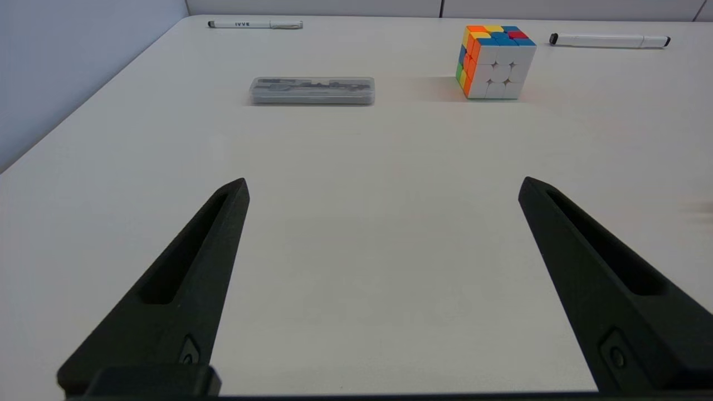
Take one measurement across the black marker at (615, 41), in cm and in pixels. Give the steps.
Actual size: about 15.7 cm
Edges: (549, 39), (668, 43)
Size in the image = sqrt((668 - 549)^2 + (43 - 39)^2) = 119 px
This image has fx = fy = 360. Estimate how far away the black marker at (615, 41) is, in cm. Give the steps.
Depth = focal length * actual size / size in the image = 360 * 15.7 / 119 = 47.5 cm
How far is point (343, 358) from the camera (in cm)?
17.4
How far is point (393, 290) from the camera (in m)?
0.202
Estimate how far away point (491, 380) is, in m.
0.166
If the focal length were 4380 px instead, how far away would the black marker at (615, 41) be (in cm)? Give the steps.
Depth = focal length * actual size / size in the image = 4380 * 15.7 / 119 = 577.9 cm
